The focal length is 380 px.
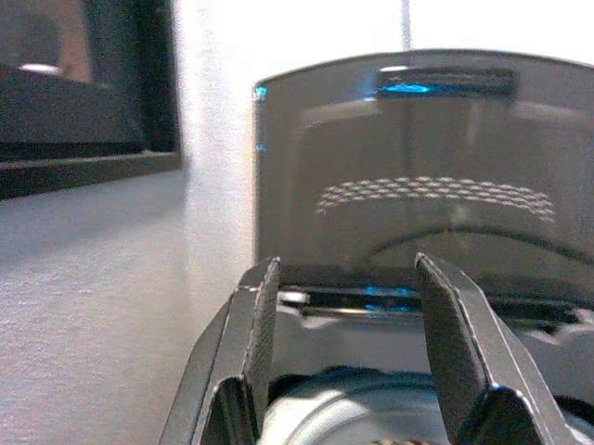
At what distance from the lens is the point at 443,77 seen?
42.3cm

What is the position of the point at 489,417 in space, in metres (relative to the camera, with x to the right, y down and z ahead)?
(0.035, 0.036, 0.070)

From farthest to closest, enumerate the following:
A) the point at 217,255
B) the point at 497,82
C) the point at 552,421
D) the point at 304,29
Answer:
1. the point at 217,255
2. the point at 304,29
3. the point at 497,82
4. the point at 552,421

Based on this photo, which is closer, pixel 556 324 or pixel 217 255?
pixel 556 324

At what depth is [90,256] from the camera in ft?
1.26

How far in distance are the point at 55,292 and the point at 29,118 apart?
167 millimetres

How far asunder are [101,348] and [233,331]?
39.6cm

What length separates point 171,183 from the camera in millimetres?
542

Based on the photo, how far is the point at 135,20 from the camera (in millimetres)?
538

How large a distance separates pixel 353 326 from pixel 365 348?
0.03m

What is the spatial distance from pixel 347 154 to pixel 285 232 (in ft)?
0.41

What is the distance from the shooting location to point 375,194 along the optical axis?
464 millimetres

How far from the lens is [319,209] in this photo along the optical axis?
1.554 ft

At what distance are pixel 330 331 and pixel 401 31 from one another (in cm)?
40.1

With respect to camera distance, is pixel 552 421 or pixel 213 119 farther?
pixel 213 119

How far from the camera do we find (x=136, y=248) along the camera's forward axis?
47.2 centimetres

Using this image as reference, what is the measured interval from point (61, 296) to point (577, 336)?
1.764ft

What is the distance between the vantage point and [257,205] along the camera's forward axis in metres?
0.51

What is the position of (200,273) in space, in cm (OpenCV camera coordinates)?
(-16.9, 8.8, 64.8)

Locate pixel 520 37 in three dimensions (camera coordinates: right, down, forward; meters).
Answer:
(0.286, -0.240, 0.491)

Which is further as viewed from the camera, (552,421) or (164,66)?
(164,66)

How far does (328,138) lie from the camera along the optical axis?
45.5 centimetres

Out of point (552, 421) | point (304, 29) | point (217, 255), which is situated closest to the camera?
point (552, 421)
